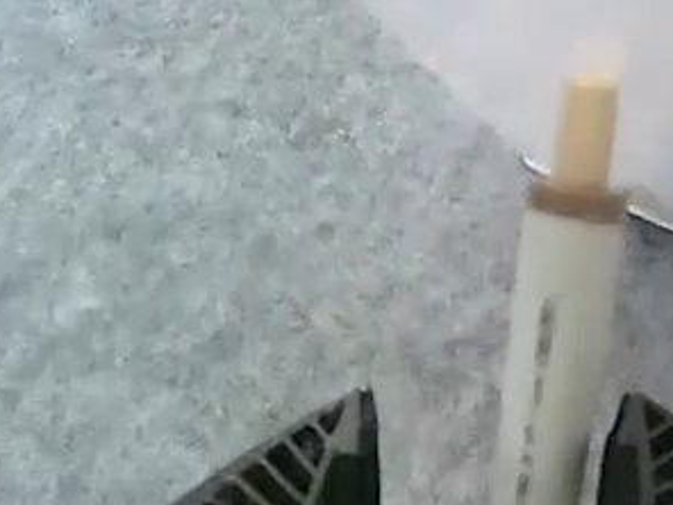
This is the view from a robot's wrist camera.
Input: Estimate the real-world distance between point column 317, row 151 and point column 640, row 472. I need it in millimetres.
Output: Around 160 mm.
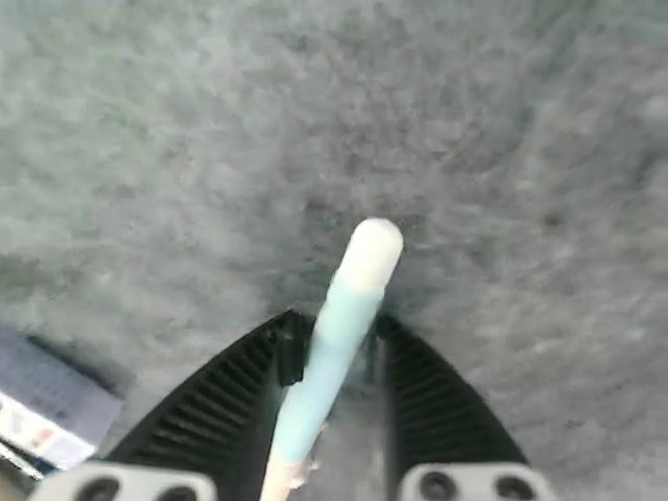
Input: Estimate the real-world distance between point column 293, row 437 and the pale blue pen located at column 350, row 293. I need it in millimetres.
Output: Around 44 mm.
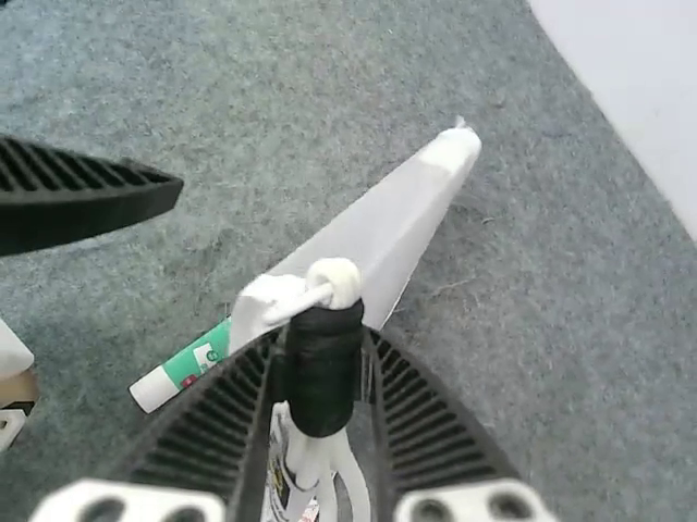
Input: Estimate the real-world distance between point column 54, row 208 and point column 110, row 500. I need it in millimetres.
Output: Around 58 mm.
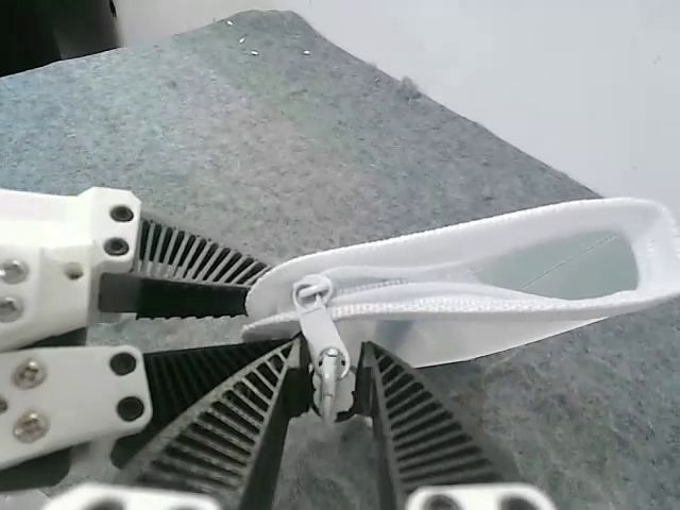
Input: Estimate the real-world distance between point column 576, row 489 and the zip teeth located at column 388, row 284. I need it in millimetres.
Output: Around 222 mm.
